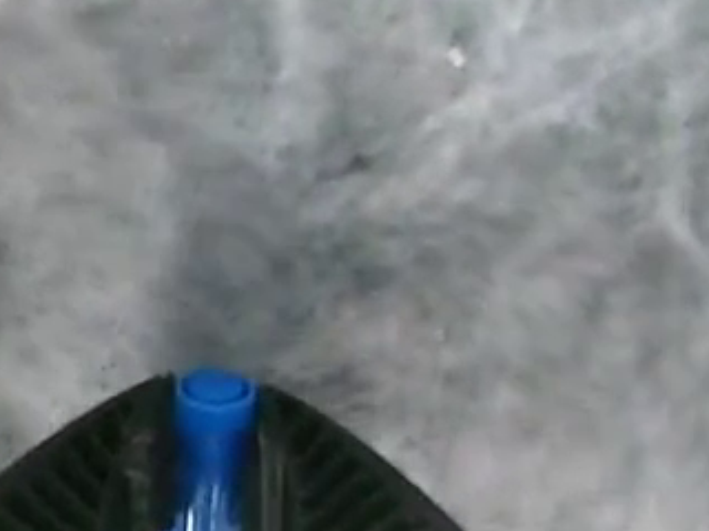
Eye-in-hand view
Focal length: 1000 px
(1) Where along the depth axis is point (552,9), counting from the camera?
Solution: 4.2in
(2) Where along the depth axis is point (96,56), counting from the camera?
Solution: 4.1in
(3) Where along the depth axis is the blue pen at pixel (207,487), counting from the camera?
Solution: 4.6in
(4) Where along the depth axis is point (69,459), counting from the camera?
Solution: 4.2in
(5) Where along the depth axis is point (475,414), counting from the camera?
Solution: 4.9in
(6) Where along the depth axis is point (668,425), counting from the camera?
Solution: 4.9in
